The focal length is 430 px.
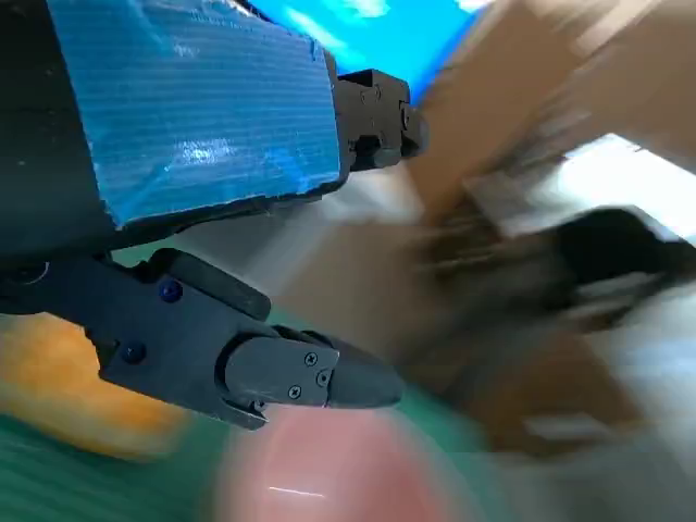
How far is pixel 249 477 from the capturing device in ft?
1.045

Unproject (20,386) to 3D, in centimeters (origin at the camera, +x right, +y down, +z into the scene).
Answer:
(-19.8, 7.4, 25.6)

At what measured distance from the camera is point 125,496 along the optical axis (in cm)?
26.2

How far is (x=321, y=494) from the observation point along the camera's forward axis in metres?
0.344

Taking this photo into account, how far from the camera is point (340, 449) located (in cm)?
35.6

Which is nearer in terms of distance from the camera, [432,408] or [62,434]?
[62,434]

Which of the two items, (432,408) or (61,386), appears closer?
(61,386)

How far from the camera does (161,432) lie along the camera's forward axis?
29.2 centimetres

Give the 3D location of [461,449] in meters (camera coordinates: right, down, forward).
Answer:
(0.147, 0.237, 0.541)

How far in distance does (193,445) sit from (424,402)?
0.336m

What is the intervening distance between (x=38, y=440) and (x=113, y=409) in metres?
0.044

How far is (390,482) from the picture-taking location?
352mm

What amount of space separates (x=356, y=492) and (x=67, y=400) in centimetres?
22.6

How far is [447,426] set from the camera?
0.559 metres

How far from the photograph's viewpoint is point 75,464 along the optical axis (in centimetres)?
25.7

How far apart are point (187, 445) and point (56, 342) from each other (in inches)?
4.57

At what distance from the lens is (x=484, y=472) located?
1.766ft

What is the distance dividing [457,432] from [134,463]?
1.364ft

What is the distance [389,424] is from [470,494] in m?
0.215

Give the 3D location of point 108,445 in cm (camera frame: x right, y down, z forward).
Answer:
(-14.9, 11.4, 26.5)
